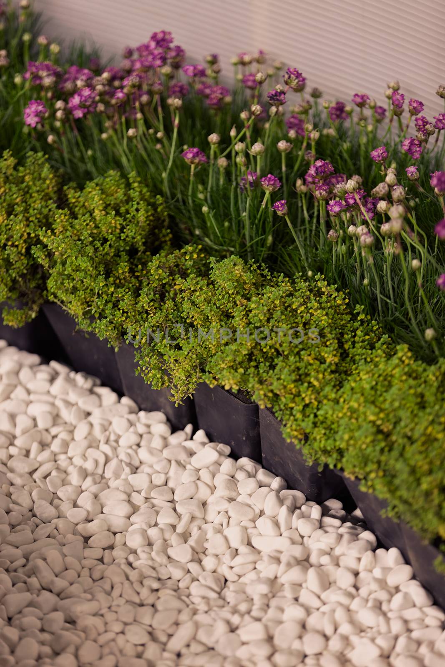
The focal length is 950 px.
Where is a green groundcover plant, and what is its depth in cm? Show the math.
Location: (102, 249)
Endpoints: (79, 325), (124, 177)
Apparent size = √((124 − 79)² + (325 − 177)²) = 155 px
Physical size ≈ 13.6 cm
Depth = focal length × physical size / apparent size = 950 × 13.6 / 155 = 83.4 cm
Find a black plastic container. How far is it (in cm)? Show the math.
Location: (297, 465)
Endpoints: (260, 423), (348, 509)
Apparent size = √((348 − 260)² + (509 − 423)²) = 123 px
Physical size ≈ 9.8 cm
Depth = focal length × physical size / apparent size = 950 × 9.8 / 123 = 75.7 cm
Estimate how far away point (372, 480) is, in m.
0.661
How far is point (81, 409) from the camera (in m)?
0.870
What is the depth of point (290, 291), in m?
0.774
